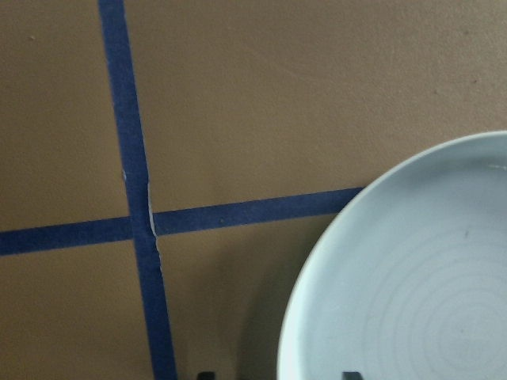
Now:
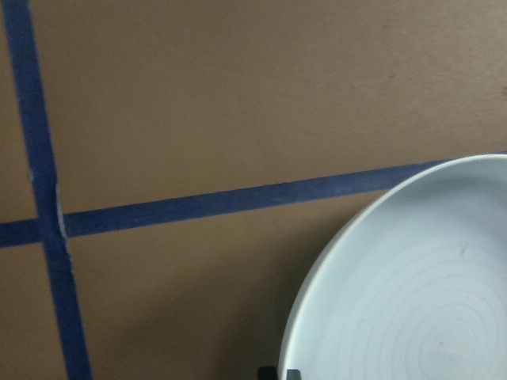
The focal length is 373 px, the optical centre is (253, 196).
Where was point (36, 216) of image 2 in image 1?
[128, 214]
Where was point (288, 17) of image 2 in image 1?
[371, 24]
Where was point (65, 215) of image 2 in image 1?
[155, 214]
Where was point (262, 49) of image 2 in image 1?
[345, 55]
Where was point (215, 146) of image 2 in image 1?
[297, 149]
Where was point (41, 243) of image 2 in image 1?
[132, 240]
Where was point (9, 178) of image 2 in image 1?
[102, 178]
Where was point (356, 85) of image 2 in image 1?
[437, 91]
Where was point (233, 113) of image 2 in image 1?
[316, 118]
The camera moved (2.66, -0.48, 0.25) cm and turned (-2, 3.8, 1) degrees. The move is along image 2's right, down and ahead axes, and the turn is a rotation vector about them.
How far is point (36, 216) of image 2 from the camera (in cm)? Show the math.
Same point in image 1: (128, 214)
Lens distortion: small
With the camera's turn undone = (128, 214) rotated by (2, -3.8, -1) degrees = (100, 204)
Shift in x = 100 - 36 = 64 px
Pixels from centre = 100 - 253 = -153 px
Depth = (focal length * move right - pixels from centre * move ahead) / shift = (373 * 2.66 - (-153) * 0.25) / 64 = (992.18 - (-38.25)) / 64 = 1030.43 / 64 = 16.1 cm
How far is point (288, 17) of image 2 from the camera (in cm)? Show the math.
Same point in image 1: (371, 24)
Lens distortion: small
With the camera's turn undone = (371, 24) rotated by (2, -3.8, -1) degrees = (343, 9)
Shift in x = 343 - 288 = 55 px
Pixels from centre = 343 - 253 = 90 px
Depth = (focal length * move right - pixels from centre * move ahead) / shift = (373 * 2.66 - 90 * 0.25) / 55 = (992.18 - 22.5) / 55 = 969.68 / 55 = 17.6 cm
